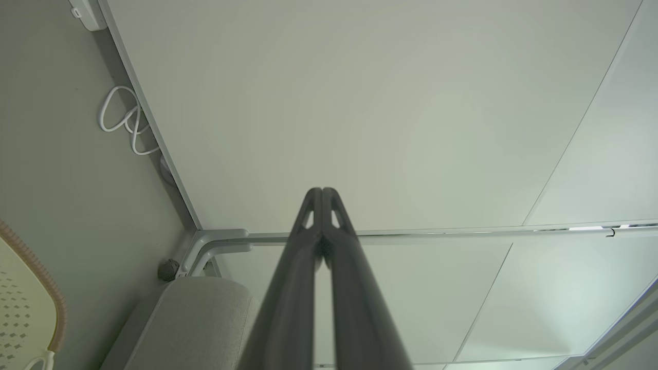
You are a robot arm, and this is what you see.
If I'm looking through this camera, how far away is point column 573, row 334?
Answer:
1292 mm
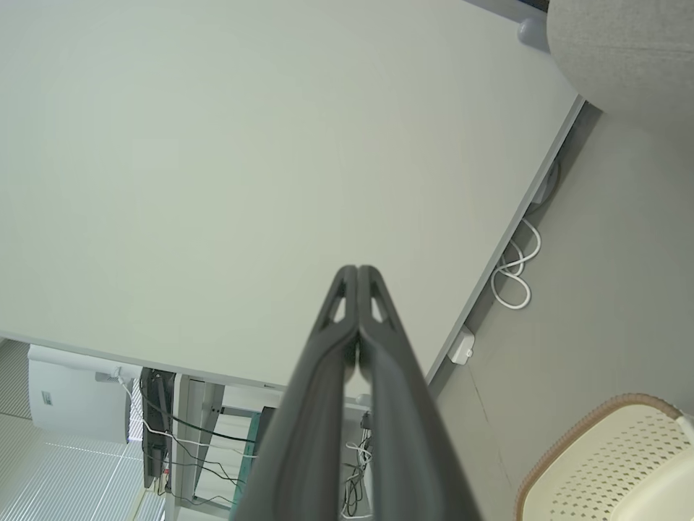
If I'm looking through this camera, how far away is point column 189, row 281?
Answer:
827 mm
